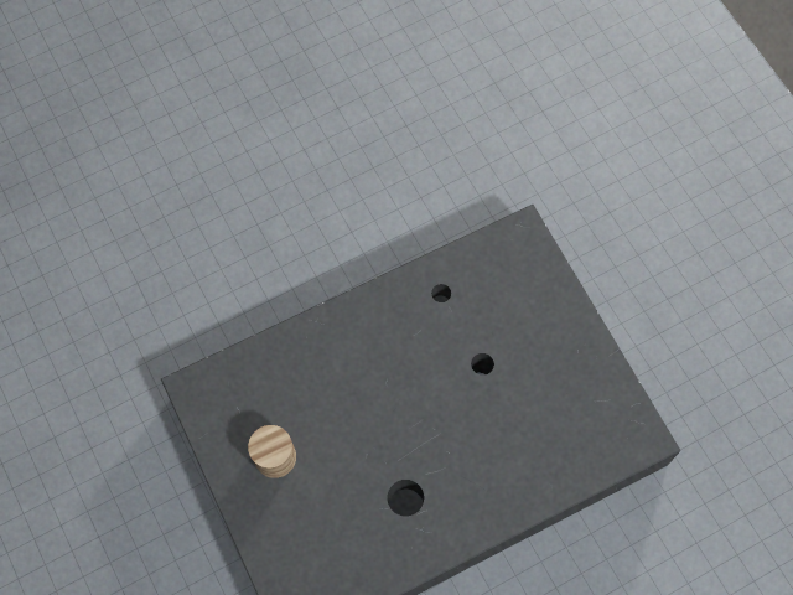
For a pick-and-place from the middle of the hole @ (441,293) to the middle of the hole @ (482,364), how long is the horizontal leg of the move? Approximately 1.2 inches.
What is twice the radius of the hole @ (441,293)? Approximately 0.3 inches.
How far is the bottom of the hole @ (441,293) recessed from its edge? Approximately 0.5 inches.
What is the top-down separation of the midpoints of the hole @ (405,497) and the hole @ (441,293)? Approximately 3.1 inches.
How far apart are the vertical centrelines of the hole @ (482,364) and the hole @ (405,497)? Approximately 2.2 inches.
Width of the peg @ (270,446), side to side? Approximately 0.6 inches.
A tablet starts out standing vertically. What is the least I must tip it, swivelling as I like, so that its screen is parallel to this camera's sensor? Approximately 69 deg.
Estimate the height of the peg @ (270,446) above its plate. Approximately 0.7 inches.
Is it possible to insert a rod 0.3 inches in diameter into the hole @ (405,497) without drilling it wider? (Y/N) Y.
